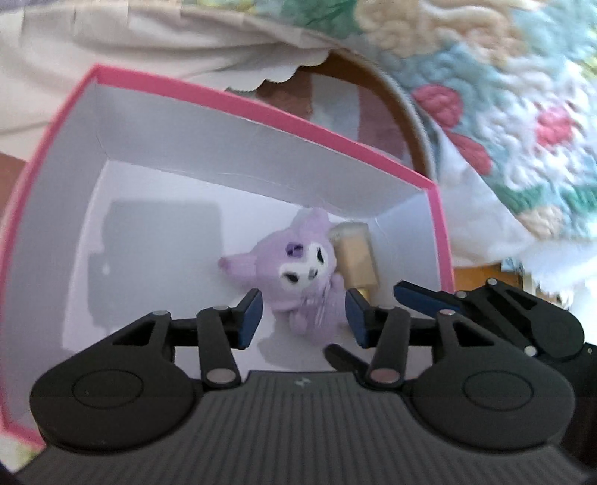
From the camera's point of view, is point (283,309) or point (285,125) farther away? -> point (283,309)
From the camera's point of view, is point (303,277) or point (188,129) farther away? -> point (303,277)
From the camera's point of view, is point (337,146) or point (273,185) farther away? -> point (273,185)
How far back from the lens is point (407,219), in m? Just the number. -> 0.247
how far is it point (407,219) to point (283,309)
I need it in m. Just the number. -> 0.139
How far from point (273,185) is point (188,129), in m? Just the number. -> 0.091
